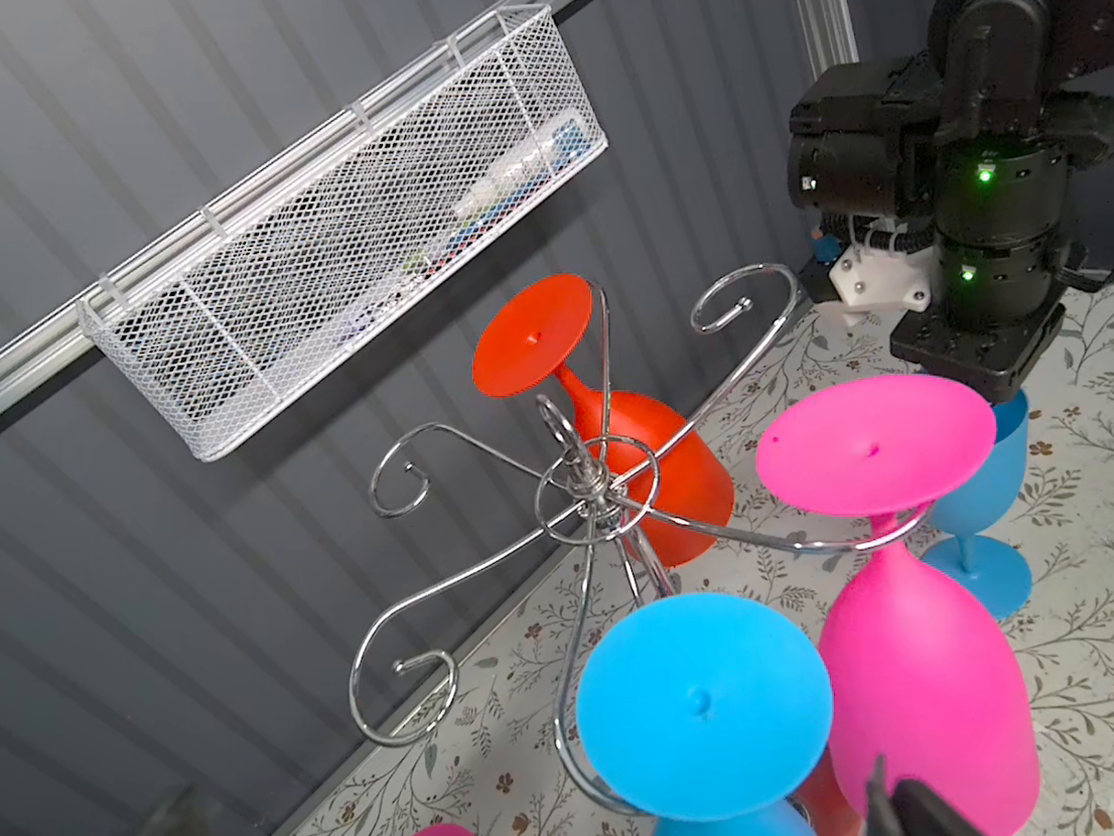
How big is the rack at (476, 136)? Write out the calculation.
True size ≈ 38.1 cm
Edges: (138, 388), (566, 52)
Apparent size = √((566 − 138)² + (388 − 52)²) = 544 px
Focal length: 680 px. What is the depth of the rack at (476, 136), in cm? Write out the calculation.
Depth = focal length × true size ÷ apparent size = 680 × 38.1 ÷ 544 = 47.6 cm
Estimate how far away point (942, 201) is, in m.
0.34
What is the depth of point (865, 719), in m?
0.27
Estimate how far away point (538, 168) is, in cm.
55.1
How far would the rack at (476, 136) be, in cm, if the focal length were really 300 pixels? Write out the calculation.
Depth = focal length × true size ÷ apparent size = 300 × 38.1 ÷ 544 = 21.0 cm
